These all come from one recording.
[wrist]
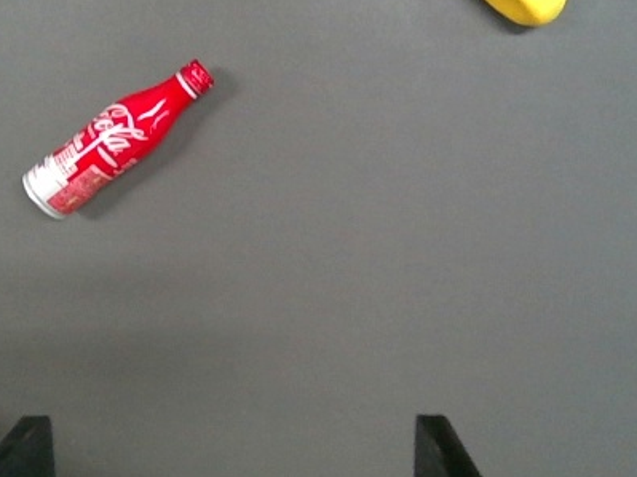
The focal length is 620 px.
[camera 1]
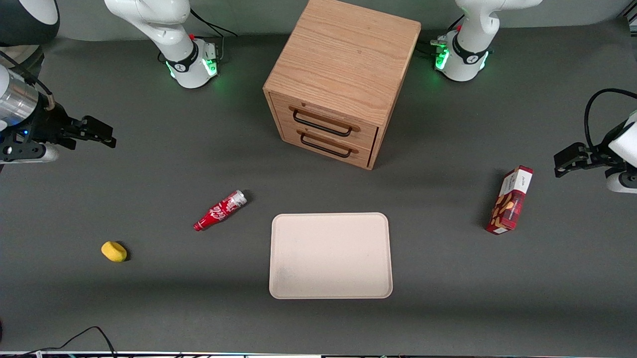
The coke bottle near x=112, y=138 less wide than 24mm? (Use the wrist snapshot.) No.
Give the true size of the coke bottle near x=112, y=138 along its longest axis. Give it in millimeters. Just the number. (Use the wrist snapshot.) 185
